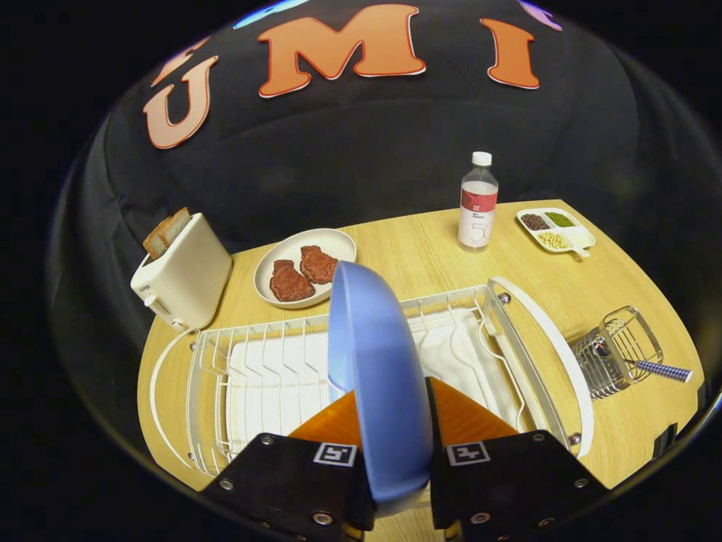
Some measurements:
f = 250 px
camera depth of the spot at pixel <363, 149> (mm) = 465
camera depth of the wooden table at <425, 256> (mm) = 406
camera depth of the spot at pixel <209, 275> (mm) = 393
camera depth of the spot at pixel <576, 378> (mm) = 93
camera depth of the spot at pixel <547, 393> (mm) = 132
